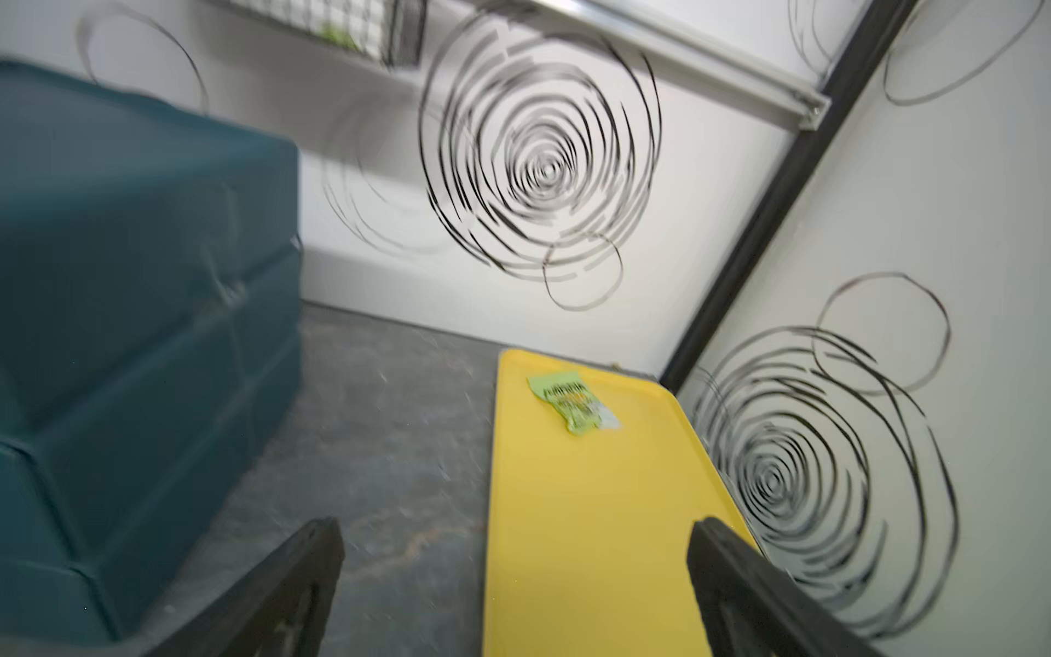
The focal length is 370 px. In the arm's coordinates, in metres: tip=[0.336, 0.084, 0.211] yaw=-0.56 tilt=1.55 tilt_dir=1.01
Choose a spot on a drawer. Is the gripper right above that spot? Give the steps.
Drawer: at (130, 285)
Where the gripper would land: below the picture
Error right in the picture ≈ -0.166 m
Error up in the picture ≈ 0.081 m
Picture right, in the arm's axes = (cos(yaw), sin(yaw)) = (cos(-0.56), sin(-0.56)) = (0.847, -0.531)
Picture up, in the arm's axes = (-sin(yaw), cos(yaw)) = (0.531, 0.847)
Move = error right × picture right + error up × picture up = -0.166 × (0.847, -0.531) + 0.081 × (0.531, 0.847) = (-0.098, 0.157) m
Target = tip + move = (0.336, 0.084) + (-0.098, 0.157) = (0.238, 0.241) m
Distance to move = √((-0.098)² + 0.157²) = 0.185 m
Lined up (within 0.02 m)? 0.185 ≥ 0.02, so no
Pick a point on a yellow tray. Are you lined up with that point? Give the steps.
Yellow tray: at (581, 512)
Where the gripper would land: below the picture
Error right in the picture ≈ 0.104 m
Error up in the picture ≈ 0.173 m
Picture right, in the arm's axes = (cos(yaw), sin(yaw)) = (cos(-0.56), sin(-0.56)) = (0.847, -0.531)
Picture up, in the arm's axes = (-sin(yaw), cos(yaw)) = (0.531, 0.847)
Move = error right × picture right + error up × picture up = 0.104 × (0.847, -0.531) + 0.173 × (0.531, 0.847) = (0.180, 0.091) m
Target = tip + move = (0.336, 0.084) + (0.180, 0.091) = (0.516, 0.175) m
Distance to move = √(0.180² + 0.091²) = 0.202 m
Lined up (within 0.02 m)? 0.202 ≥ 0.02, so no
